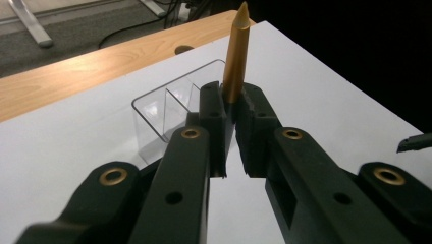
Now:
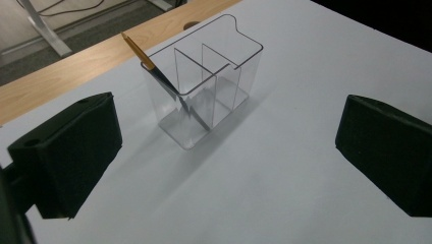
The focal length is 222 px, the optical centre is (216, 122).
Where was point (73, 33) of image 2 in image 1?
[55, 20]
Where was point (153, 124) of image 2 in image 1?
[133, 151]
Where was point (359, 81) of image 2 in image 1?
[329, 130]
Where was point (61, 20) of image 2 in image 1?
[43, 4]
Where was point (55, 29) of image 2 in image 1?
[35, 13]
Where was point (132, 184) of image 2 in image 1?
hidden
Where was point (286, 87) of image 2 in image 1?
hidden
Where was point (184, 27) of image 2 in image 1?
[176, 51]
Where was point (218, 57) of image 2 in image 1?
hidden
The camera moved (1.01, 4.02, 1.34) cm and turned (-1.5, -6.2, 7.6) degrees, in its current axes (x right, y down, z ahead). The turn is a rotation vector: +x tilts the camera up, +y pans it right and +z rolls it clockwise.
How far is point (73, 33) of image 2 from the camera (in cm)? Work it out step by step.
Match in image 1: (55, 20)
Lens distortion: small
Corrected for the turn = (55, 20) rotated by (1.5, 6.2, -7.6) degrees = (76, 40)
Disparity in y = 40 − 33 = 7 px, too small to triangulate
Depth by eye ≈ 141.2 cm
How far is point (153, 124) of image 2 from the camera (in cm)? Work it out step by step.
Match in image 1: (133, 151)
Lens distortion: small
Corrected for the turn = (133, 151) rotated by (1.5, 6.2, -7.6) degrees = (164, 153)
Disparity in y = 153 − 124 = 29 px
Pixels from centre = 153 − 122 = 31 px
Depth = (focal length × move down − pixels from centre × move ahead) ÷ disparity = (222 × 4.02 − 31 × 1.34) ÷ 29 = (892.44 − 41.54) ÷ 29 = 850.9 ÷ 29 = 29.3 cm
